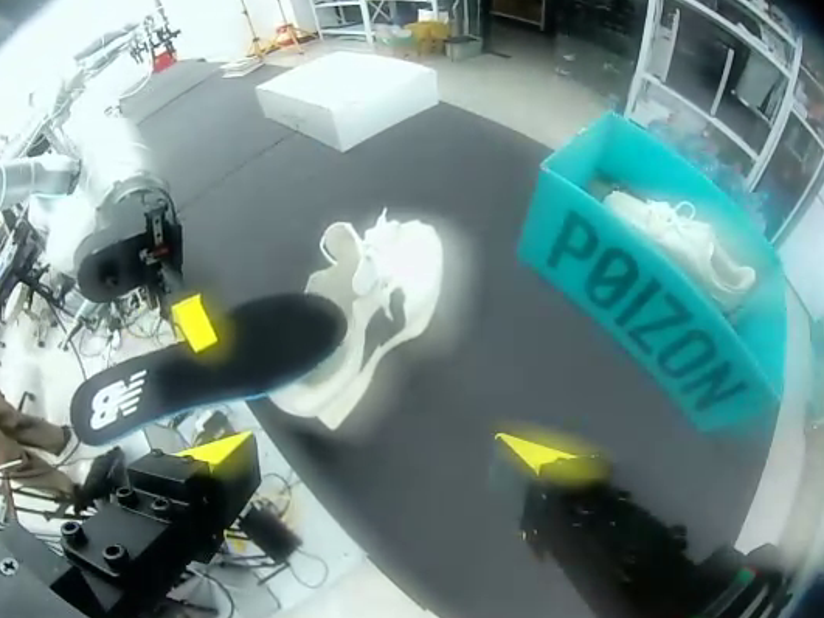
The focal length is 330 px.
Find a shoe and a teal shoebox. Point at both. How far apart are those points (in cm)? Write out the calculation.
Shoe: at (384, 274), depth ≈ 33.4 cm
Teal shoebox: at (564, 235), depth ≈ 33.2 cm
Difference in the image plane ≈ 21.9 cm
Depth difference = 33.4 - 33.2 = 0.2 cm
Straight-line distance = √(difference in the image plane² + depth difference²) = √(21.9² + 0.2²) = 21.9 cm
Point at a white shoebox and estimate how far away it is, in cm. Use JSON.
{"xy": [343, 98], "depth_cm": 52.9}
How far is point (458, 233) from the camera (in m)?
0.463
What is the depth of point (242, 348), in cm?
24.0
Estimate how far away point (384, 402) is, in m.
0.368
